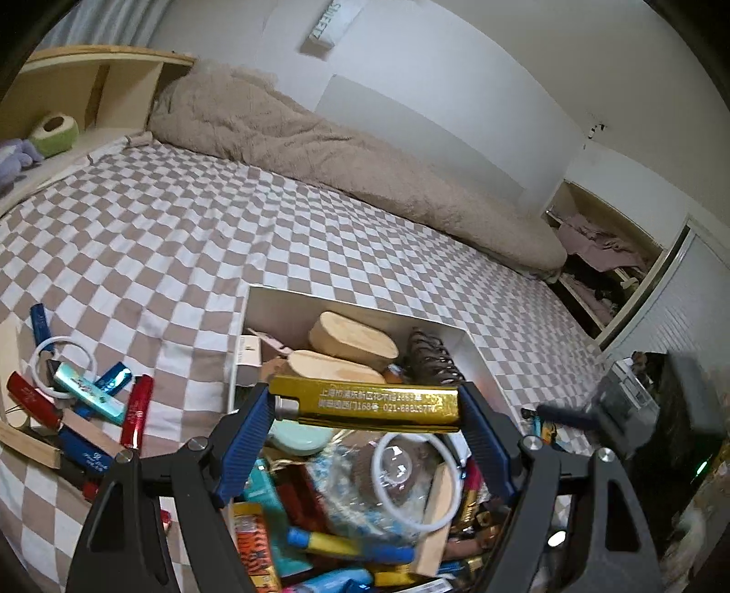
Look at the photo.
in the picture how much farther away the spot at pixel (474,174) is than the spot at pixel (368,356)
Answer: Around 95.1 cm, I think.
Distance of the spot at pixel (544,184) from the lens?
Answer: Depth: 127.2 cm.
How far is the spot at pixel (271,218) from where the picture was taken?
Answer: Somewhere near 56.0 cm.
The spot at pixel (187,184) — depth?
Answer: Roughly 49.9 cm from the viewpoint.
